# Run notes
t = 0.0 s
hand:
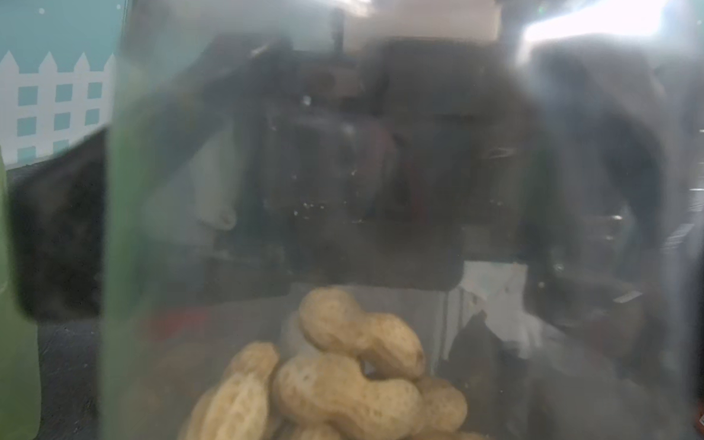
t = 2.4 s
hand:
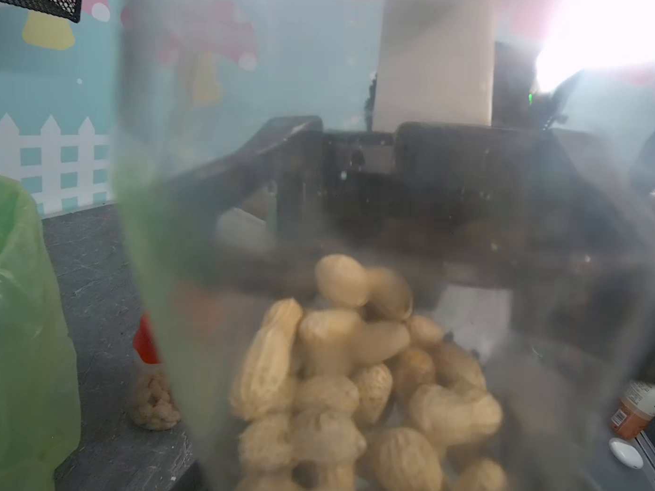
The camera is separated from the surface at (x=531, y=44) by 4 inches.
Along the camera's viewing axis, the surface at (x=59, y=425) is 10 inches out.
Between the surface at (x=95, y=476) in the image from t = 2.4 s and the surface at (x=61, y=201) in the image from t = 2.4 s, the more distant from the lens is the surface at (x=61, y=201) in the image from t = 2.4 s.
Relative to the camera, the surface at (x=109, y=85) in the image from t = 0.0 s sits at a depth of 31 inches.
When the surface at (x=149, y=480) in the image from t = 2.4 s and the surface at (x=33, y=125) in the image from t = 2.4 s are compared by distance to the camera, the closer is the surface at (x=149, y=480) in the image from t = 2.4 s.
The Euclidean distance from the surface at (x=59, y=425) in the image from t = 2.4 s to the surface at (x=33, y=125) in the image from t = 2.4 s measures 22 inches.
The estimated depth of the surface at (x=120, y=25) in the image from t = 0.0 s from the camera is 30 inches.
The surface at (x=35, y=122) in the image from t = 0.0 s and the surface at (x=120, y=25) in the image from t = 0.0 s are 9 inches apart.
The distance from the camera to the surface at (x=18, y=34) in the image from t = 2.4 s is 22 inches.
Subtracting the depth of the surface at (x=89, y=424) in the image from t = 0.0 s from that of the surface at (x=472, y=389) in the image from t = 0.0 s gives -13 inches.
